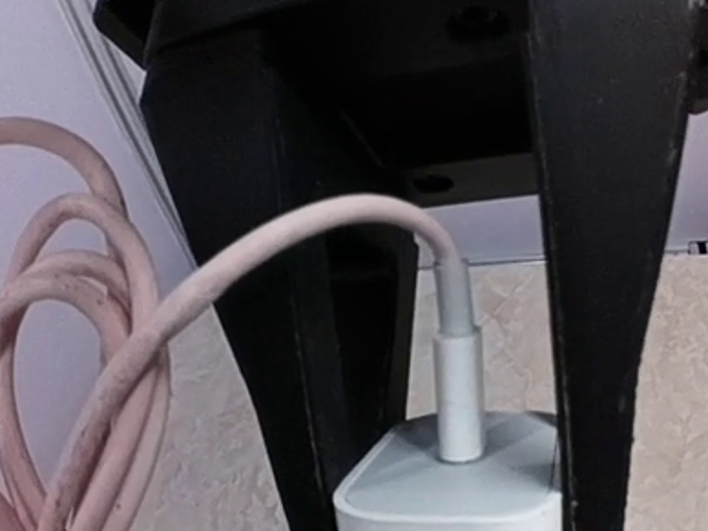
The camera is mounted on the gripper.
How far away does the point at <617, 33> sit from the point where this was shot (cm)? 6.0 cm.
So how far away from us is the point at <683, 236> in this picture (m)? 0.673 m.
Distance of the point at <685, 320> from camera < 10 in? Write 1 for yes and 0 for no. 0
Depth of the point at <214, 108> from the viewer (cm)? 7.8 cm.
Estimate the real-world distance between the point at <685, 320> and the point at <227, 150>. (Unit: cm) 54.2 cm.
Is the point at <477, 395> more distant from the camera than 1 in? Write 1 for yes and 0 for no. 1
